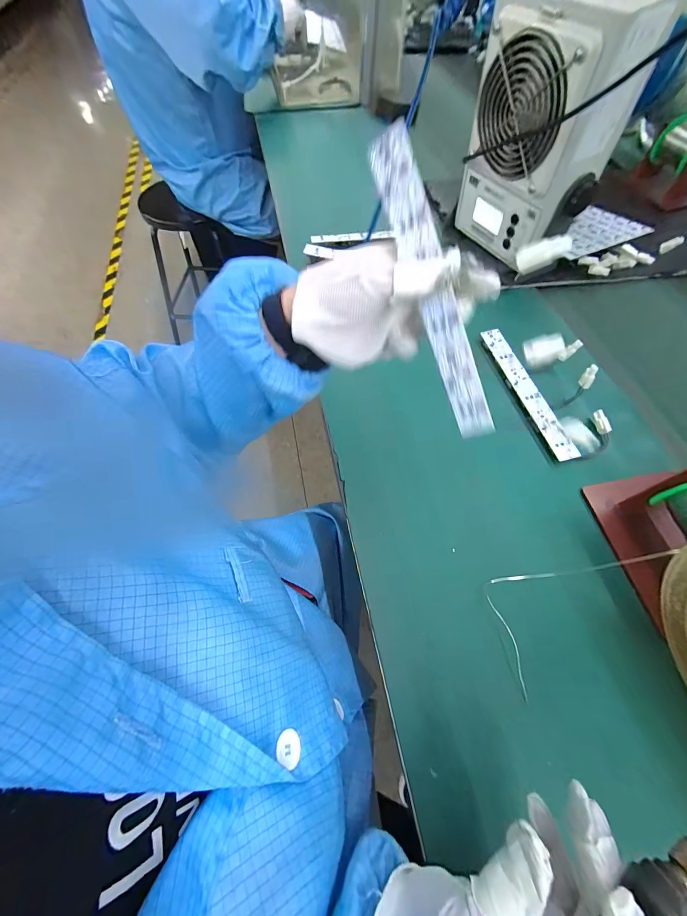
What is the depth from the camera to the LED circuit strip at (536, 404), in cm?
39.7
